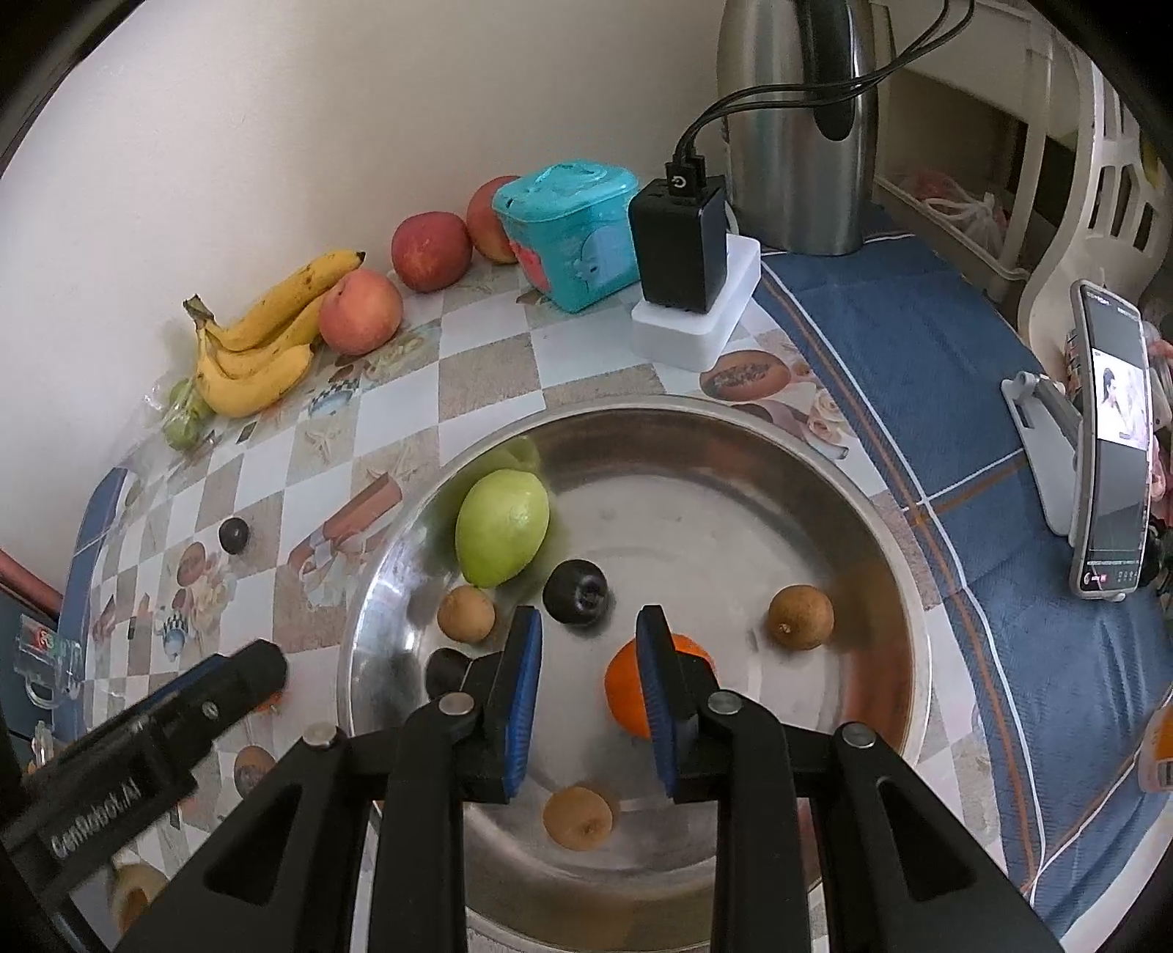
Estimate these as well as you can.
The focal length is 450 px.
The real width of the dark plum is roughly 3 cm.
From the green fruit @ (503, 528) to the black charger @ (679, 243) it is 15 cm.
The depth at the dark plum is 17 cm.
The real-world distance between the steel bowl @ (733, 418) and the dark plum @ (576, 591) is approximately 10 cm.
